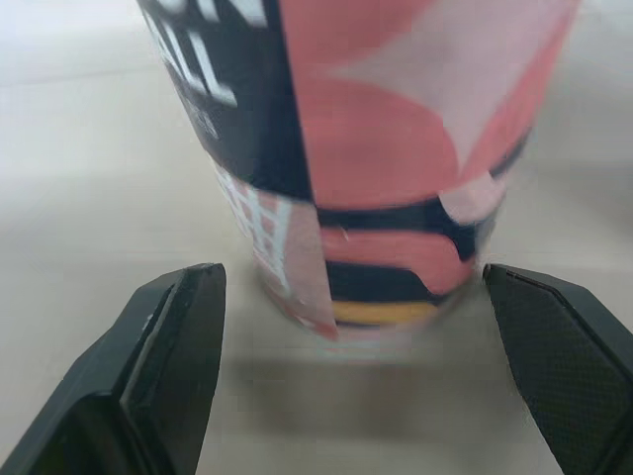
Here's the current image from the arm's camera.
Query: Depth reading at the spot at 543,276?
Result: 8.0 centimetres
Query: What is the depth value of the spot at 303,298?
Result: 8.3 centimetres
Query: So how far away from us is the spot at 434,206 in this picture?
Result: 6.3 centimetres
